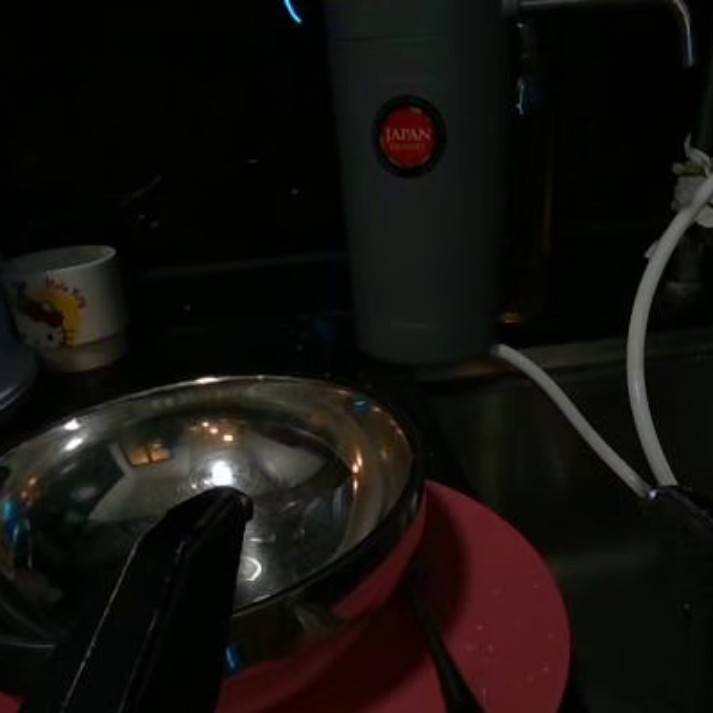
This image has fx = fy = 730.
1. Would the small cup at [61, 291] make it through a 3.5 centimeters-wide passage? Format: JSON
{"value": false}
